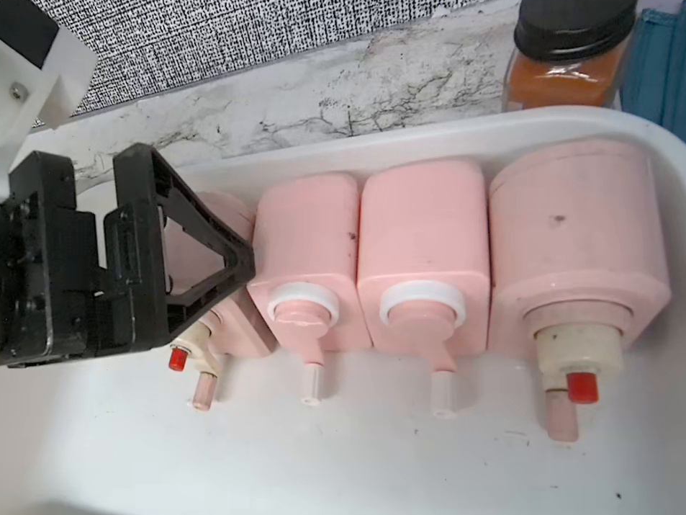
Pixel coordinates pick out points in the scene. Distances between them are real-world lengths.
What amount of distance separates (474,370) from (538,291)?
8.1 centimetres

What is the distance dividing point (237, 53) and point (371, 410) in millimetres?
384

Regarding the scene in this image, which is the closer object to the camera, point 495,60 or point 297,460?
point 297,460

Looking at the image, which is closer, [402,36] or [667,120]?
[667,120]

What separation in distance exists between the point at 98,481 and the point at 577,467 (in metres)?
0.263

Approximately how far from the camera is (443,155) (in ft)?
0.899

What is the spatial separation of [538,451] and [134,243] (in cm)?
20.9

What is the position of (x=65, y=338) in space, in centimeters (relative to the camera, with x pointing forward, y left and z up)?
(13.8, 8.9, -2.4)

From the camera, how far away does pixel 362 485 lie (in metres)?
0.255

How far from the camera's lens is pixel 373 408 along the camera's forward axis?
0.276 meters

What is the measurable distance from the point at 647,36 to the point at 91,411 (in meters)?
0.424

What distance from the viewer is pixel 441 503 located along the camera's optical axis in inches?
9.69

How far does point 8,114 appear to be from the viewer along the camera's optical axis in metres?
0.168

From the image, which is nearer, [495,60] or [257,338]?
[257,338]

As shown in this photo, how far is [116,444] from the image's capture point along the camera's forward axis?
0.288 meters

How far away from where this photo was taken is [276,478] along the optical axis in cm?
26.2

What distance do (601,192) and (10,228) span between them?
22.1 centimetres

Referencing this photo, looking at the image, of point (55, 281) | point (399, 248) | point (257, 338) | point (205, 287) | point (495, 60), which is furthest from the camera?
point (495, 60)

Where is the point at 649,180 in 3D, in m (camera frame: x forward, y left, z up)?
(0.236, -0.115, 0.026)

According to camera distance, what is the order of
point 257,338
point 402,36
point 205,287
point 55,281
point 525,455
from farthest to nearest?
point 402,36
point 257,338
point 525,455
point 205,287
point 55,281

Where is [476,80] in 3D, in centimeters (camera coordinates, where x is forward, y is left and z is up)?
(40.1, -8.7, 11.7)

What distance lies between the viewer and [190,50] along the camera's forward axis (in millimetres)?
508

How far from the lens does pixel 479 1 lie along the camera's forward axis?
463 mm
